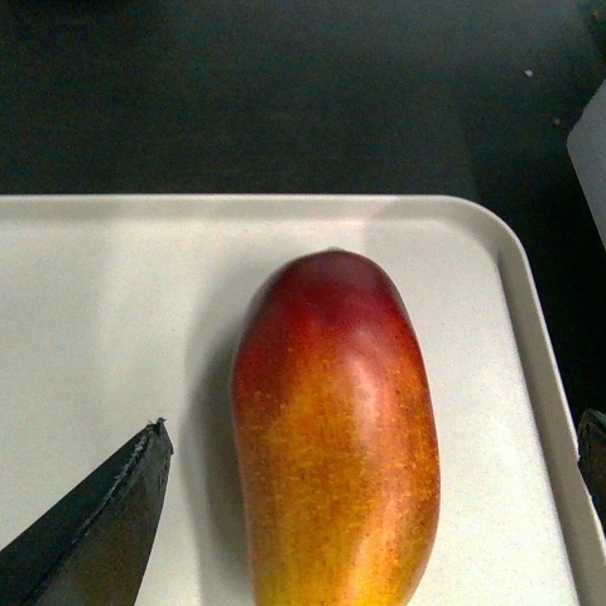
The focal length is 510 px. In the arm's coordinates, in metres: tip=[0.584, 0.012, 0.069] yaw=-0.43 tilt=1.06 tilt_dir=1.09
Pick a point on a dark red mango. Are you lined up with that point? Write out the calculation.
Dark red mango: at (336, 431)
Going straight down, the gripper lands at: (355, 465)
Error right in the picture ≈ -0.005 m
Error up in the picture ≈ 0.008 m
Picture right, in the arm's axes = (cos(yaw), sin(yaw)) = (cos(-0.43), sin(-0.43)) = (0.909, -0.417)
Picture up, in the arm's axes = (-sin(yaw), cos(yaw)) = (0.417, 0.909)
Move = error right * picture right + error up * picture up = -0.005 * (0.909, -0.417) + 0.008 * (0.417, 0.909) = (-0.001, 0.009) m
Target = tip + move = (0.584, 0.012) + (-0.001, 0.009) = (0.583, 0.021) m
Length of the move = sqrt((-0.001)^2 + 0.009^2) = 0.009 m
Lined up (within 0.02 m)? 0.009 < 0.02, so yes
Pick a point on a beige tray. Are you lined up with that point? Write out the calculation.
Beige tray: at (38, 327)
Going straight down, the gripper lands at: (355, 465)
Error right in the picture ≈ -0.115 m
Error up in the picture ≈ 0.065 m
Picture right, in the arm's axes = (cos(yaw), sin(yaw)) = (cos(-0.43), sin(-0.43)) = (0.909, -0.417)
Picture up, in the arm's axes = (-sin(yaw), cos(yaw)) = (0.417, 0.909)
Move = error right * picture right + error up * picture up = -0.115 * (0.909, -0.417) + 0.065 * (0.417, 0.909) = (-0.077, 0.107) m
Target = tip + move = (0.584, 0.012) + (-0.077, 0.107) = (0.507, 0.119) m
Length of the move = sqrt((-0.077)^2 + 0.107^2) = 0.132 m
Lined up (within 0.02 m)? 0.132 >= 0.02, so no
